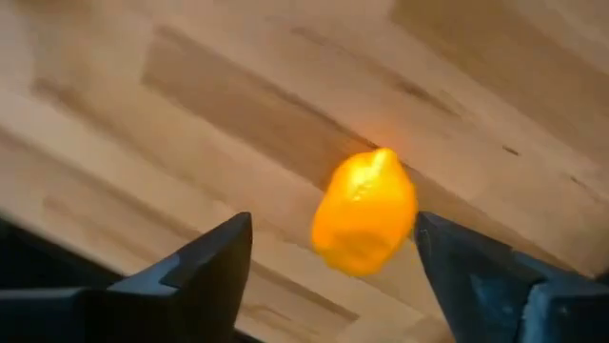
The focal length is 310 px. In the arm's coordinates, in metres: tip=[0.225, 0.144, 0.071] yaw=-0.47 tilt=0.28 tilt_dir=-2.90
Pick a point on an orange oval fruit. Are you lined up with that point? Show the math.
Orange oval fruit: at (366, 210)
Going straight down, the gripper lands at: (358, 135)
Gap right in the picture ~ 0.010 m
Gap up in the picture ~ -0.019 m
Picture right, in the arm's axes = (cos(yaw), sin(yaw)) = (cos(-0.47), sin(-0.47)) = (0.892, -0.453)
Picture up, in the arm's axes = (-sin(yaw), cos(yaw)) = (0.453, 0.892)
Move = gap right * picture right + gap up * picture up = 0.010 * (0.892, -0.453) + (-0.019) * (0.453, 0.892) = (0.000, -0.021) m
Target = tip + move = (0.225, 0.144) + (0.000, -0.021) = (0.225, 0.123) m
Length of the move = sqrt(0.000**2 + (-0.021)**2) = 0.021 m
Lined up (within 0.02 m)? 0.021 >= 0.02, so no
